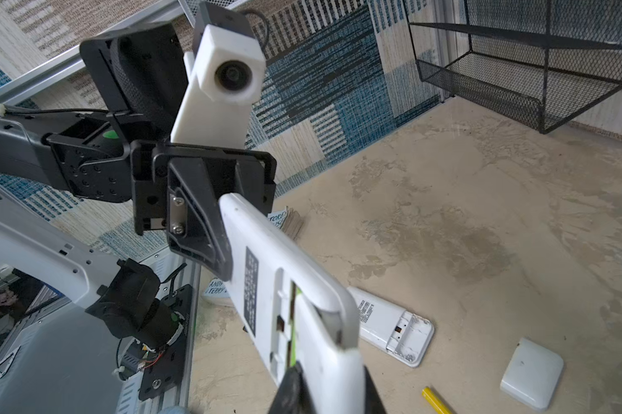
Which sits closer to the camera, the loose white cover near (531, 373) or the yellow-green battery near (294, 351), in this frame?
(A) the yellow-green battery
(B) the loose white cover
A
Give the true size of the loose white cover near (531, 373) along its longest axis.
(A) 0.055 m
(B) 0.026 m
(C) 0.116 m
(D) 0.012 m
A
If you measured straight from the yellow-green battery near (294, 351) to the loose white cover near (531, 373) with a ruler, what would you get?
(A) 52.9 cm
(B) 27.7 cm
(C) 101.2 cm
B
